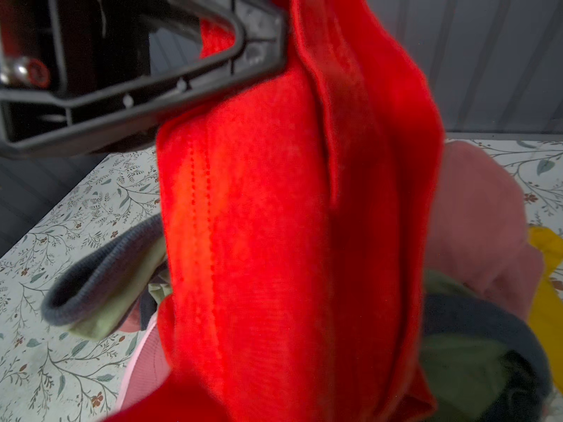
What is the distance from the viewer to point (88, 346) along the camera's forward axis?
0.332 meters

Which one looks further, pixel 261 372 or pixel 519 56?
pixel 519 56

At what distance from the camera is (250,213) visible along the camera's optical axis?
0.215 ft

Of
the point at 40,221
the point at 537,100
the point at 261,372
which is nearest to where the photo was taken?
the point at 261,372

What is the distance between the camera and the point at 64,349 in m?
0.338

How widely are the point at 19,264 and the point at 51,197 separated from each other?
7.91 inches

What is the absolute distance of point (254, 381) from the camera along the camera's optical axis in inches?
2.40

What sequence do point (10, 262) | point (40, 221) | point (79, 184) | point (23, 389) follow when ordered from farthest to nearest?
point (79, 184) > point (40, 221) > point (10, 262) > point (23, 389)

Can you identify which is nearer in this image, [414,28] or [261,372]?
[261,372]

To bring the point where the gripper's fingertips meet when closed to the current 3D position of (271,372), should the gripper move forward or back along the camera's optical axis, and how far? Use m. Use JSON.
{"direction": "back", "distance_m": 0.035}

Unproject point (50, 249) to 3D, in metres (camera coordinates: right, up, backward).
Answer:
(-0.509, -0.079, -0.480)

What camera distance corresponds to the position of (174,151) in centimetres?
7.2

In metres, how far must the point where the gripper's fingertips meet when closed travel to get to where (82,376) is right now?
0.381

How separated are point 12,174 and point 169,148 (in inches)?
30.31

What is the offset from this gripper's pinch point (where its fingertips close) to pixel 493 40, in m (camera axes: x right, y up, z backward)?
(0.301, 0.270, -0.257)

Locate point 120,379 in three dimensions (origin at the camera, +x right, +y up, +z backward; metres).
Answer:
(-0.212, -0.207, -0.298)

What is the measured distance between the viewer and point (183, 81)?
0.215 feet

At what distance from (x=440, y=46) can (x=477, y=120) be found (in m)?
0.141

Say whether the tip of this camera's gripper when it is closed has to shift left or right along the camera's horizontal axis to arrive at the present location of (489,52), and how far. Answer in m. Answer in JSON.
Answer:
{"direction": "right", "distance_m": 0.304}

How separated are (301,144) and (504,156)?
0.456m

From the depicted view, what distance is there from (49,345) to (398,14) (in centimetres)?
71.5

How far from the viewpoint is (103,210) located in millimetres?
520

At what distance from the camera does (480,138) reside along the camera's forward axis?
16.49 inches

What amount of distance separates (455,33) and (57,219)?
86.5cm

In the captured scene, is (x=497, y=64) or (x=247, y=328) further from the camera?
(x=497, y=64)

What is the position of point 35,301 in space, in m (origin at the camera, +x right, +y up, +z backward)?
(-0.458, -0.158, -0.403)

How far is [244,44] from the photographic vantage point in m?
0.064
